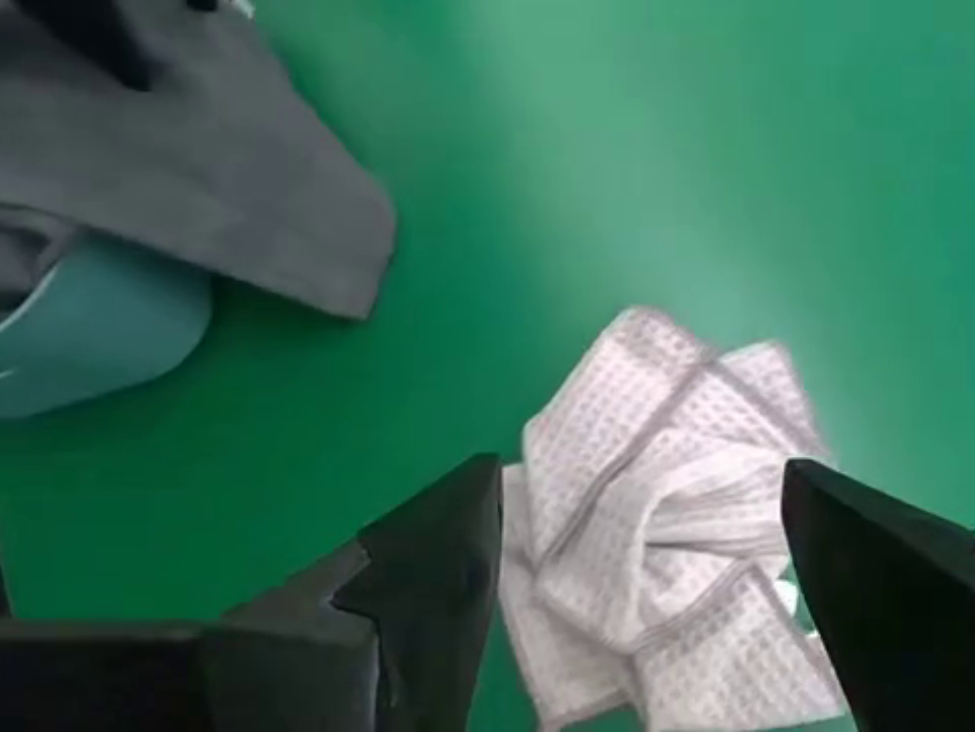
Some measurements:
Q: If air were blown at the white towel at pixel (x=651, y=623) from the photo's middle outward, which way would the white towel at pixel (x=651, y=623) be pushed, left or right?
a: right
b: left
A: a
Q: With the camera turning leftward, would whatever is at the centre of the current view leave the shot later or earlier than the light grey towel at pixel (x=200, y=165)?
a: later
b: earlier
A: b
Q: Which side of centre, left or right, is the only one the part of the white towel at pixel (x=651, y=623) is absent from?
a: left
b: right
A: a
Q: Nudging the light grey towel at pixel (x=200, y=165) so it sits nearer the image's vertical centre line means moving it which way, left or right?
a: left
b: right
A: b
